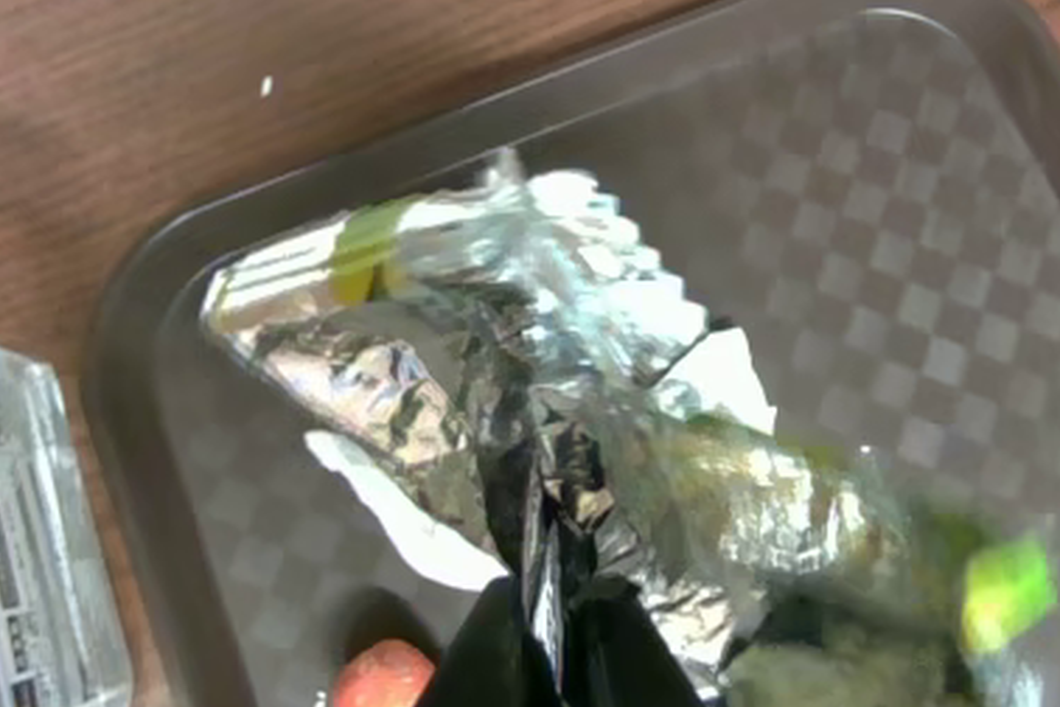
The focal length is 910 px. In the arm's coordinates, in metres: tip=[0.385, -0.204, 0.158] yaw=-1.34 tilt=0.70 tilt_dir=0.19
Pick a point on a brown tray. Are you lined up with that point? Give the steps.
Brown tray: at (842, 136)
Spot straight below the gripper: (530, 562)
Offset right in the image: about 0.094 m
Offset up in the image: about 0.128 m
Image right, in the arm's axes = (cos(yaw), sin(yaw)) = (cos(-1.34), sin(-1.34)) = (0.229, -0.973)
Image up, in the arm's axes = (-sin(yaw), cos(yaw)) = (0.973, 0.229)
Move = offset right * image right + offset up * image up = 0.094 * (0.229, -0.973) + 0.128 * (0.973, 0.229) = (0.146, -0.062) m
Goal = tip + move = (0.385, -0.204) + (0.146, -0.062) = (0.531, -0.266) m
Distance to move = sqrt(0.146^2 + (-0.062)^2) = 0.159 m
Lined up (within 0.02 m)? 0.159 >= 0.02, so no
